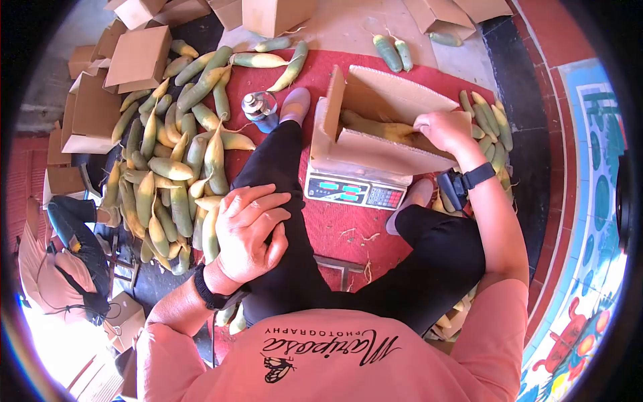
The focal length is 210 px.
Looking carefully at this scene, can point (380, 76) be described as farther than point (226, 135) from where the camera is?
No

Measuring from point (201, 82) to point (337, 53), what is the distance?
0.501m

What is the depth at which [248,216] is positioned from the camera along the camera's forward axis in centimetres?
22.2

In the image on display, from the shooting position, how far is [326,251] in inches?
28.89

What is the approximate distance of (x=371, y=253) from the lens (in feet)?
2.428

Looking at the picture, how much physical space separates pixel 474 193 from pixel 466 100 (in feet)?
2.374

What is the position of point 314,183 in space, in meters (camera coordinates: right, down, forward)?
(-0.016, -0.057, 0.627)

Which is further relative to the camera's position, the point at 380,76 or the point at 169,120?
the point at 169,120

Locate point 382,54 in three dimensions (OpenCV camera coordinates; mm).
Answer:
(234, -554, 597)

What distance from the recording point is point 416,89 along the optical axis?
0.333 metres

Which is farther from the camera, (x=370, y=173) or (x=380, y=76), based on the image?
(x=370, y=173)

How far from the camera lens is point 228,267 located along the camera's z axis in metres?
0.240

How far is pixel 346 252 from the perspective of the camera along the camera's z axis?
738 mm

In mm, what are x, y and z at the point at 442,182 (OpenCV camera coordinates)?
(215, -36, 315)

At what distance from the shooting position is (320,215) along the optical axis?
0.712 m

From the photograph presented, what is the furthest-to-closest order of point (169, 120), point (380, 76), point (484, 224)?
point (169, 120), point (380, 76), point (484, 224)

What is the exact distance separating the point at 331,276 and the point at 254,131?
58.0cm

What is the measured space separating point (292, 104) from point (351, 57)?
1.035 ft

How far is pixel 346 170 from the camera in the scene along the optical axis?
584 mm

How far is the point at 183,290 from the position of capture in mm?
242

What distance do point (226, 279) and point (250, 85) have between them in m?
0.676

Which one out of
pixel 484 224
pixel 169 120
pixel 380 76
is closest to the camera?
pixel 484 224

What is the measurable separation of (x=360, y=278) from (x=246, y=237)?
63.9 centimetres
